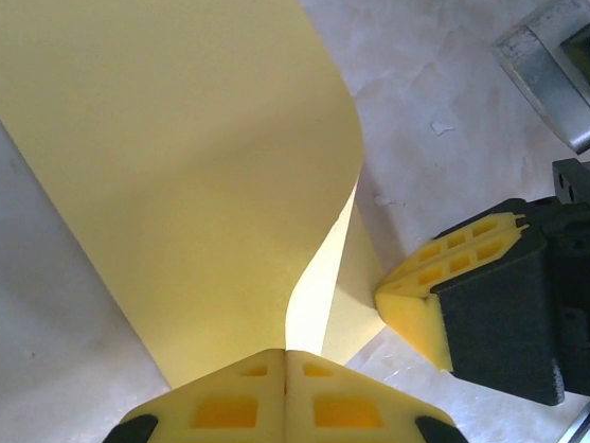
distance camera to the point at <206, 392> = 0.07 meters
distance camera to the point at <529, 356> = 0.14 meters
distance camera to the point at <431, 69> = 0.20 meters
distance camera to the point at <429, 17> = 0.20 meters
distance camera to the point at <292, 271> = 0.16 meters
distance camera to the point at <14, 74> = 0.11 meters
